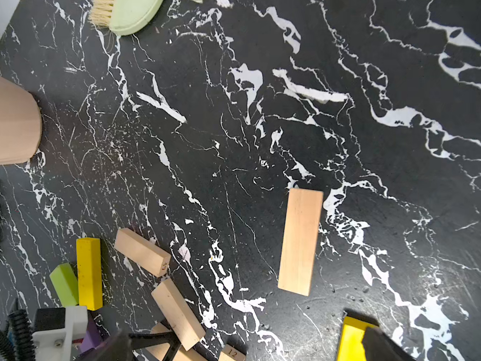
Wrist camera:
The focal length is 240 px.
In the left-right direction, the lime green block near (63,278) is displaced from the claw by 26.8cm to the left.
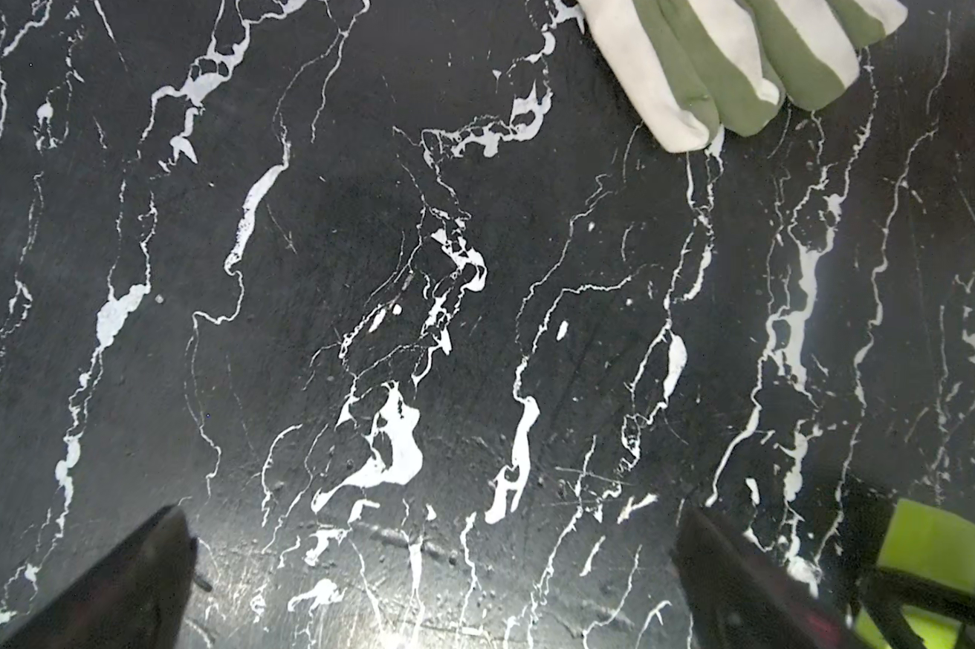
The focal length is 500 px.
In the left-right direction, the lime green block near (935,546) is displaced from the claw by 20.9cm to the right.
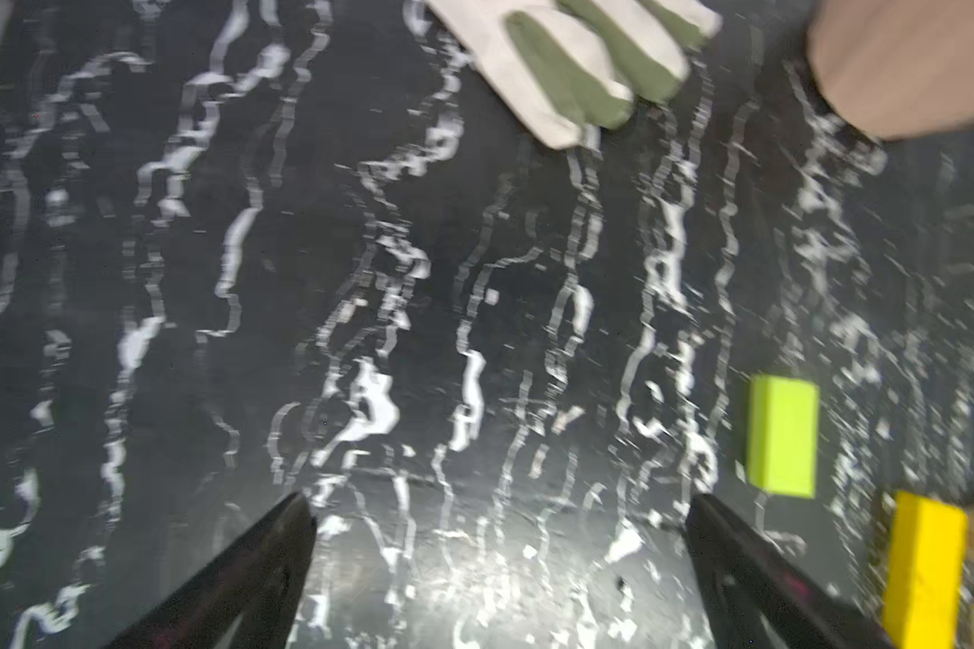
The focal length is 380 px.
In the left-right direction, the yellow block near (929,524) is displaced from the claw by 25.0cm to the right.
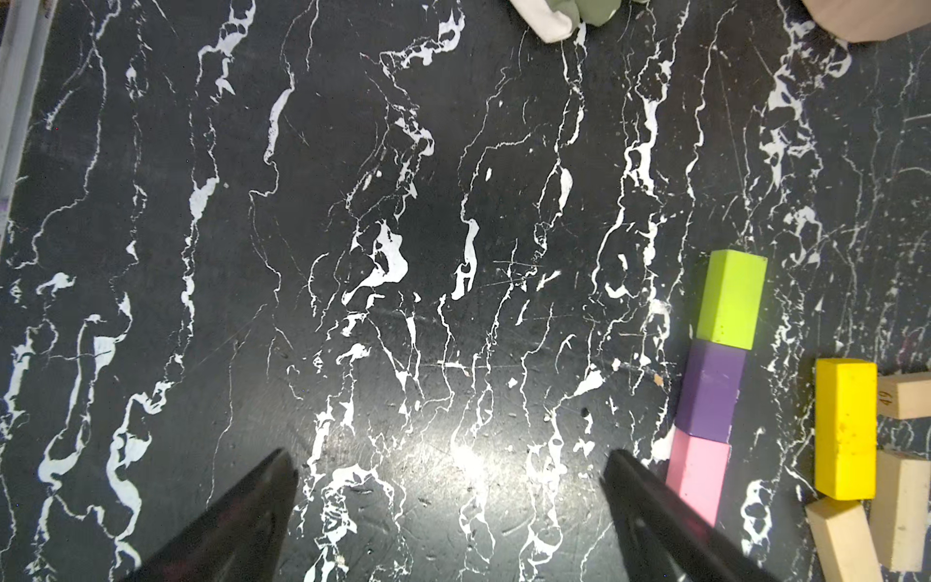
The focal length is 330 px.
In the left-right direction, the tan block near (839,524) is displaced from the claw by 26.6cm to the right.
